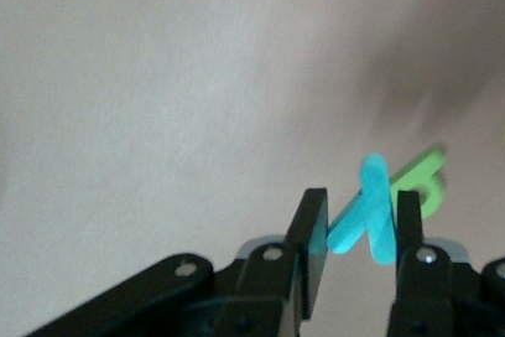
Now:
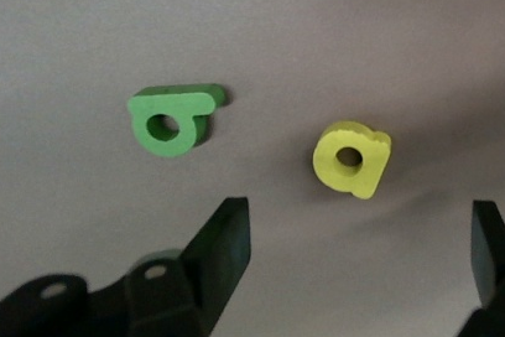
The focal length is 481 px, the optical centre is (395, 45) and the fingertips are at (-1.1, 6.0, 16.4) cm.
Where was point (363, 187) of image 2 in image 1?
out of view
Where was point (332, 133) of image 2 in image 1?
out of view
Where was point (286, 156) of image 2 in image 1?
[501, 163]
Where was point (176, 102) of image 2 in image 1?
[416, 173]
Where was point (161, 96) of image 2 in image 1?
[406, 175]
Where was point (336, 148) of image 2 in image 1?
out of view
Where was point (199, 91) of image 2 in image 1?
[425, 157]
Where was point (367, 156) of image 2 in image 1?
out of view
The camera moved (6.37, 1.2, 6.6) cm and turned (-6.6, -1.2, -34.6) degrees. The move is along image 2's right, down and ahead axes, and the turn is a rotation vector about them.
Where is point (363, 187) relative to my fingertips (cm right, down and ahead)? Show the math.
Same point in image 1: out of view, so can't triangulate
Estimated depth ≈ 17.2 cm
Right of the camera = (x - centre x) × depth / focal length = (363 - 395) × 17.2 / 481 = -1.1 cm
Down from the camera = (y - centre y) × depth / focal length = (187 - 45) × 17.2 / 481 = 5.1 cm
Offset = (right, down, depth) - fingertips = (-1.1, 5.1, 17.2) - (-1.1, 6.0, 16.4) = (0.0, -0.9, 0.8) cm
Between the fingers? maybe
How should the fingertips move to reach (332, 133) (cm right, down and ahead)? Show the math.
Same point in image 1: out of view, so can't triangulate
Estimated depth ≈ 16.7 cm
Right of the camera = (x - centre x) × depth / focal length = (332 - 395) × 16.7 / 481 = -2.2 cm
Down from the camera = (y - centre y) × depth / focal length = (133 - 45) × 16.7 / 481 = 3.1 cm
Offset = (right, down, depth) - fingertips = (-2.2, 3.1, 16.7) - (-1.1, 6.0, 16.4) = (-1.1, -2.9, 0.3) cm
Between the fingers? no
